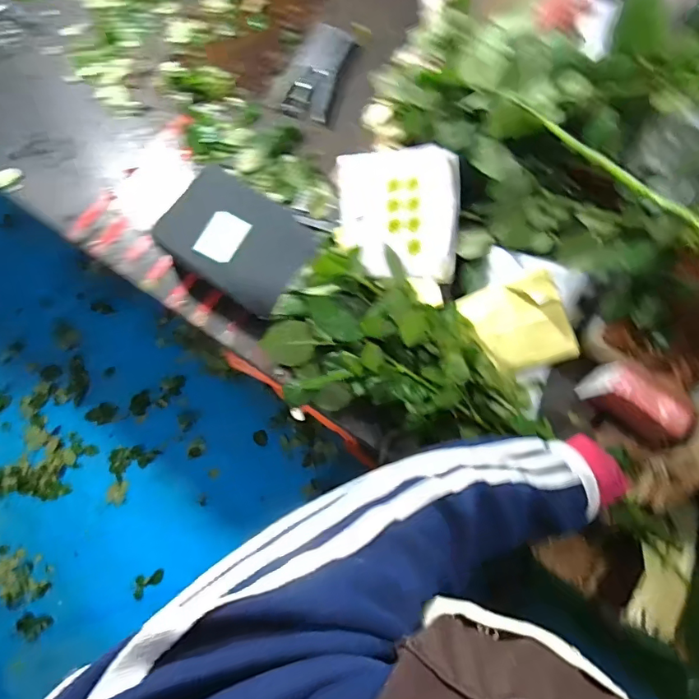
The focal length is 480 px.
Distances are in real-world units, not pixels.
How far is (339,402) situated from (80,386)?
1.222 m

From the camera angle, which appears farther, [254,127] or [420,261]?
[254,127]

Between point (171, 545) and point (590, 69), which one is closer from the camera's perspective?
point (590, 69)

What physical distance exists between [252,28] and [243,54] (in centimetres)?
5.8

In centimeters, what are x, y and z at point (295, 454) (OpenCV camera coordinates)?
(-16.3, 31.7, 145.4)

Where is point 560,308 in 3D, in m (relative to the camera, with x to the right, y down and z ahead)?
(0.278, -0.054, 0.634)

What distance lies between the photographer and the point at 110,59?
2.831 ft

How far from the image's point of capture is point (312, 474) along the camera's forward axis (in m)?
1.435

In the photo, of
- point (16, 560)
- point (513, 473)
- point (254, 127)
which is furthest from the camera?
point (16, 560)

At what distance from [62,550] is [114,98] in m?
1.224

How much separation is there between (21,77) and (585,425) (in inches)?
43.26

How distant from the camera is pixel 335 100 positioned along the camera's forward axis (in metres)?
0.789

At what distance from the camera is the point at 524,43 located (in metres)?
0.629

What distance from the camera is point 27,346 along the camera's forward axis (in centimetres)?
156.6

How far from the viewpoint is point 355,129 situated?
0.768 meters

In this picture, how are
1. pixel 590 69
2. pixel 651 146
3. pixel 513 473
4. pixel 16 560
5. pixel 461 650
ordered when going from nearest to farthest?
pixel 461 650 → pixel 513 473 → pixel 590 69 → pixel 651 146 → pixel 16 560

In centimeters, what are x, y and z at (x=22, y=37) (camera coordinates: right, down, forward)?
(-59.2, -56.5, 87.0)

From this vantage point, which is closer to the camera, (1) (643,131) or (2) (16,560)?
(1) (643,131)

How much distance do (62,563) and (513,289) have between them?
1.437 metres

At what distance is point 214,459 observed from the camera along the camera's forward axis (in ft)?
4.845

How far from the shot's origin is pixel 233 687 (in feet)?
0.469

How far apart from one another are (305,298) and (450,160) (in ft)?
0.890
